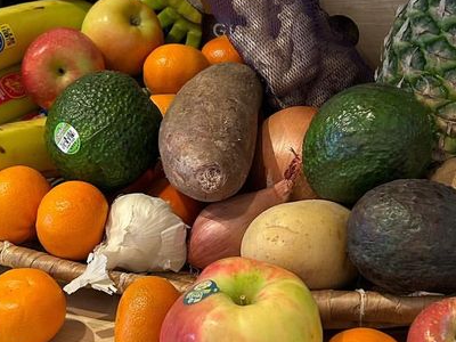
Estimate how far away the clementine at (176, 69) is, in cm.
93.3
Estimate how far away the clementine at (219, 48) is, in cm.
96.0
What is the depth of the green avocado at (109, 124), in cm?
81.3
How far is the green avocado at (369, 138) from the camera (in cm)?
72.5
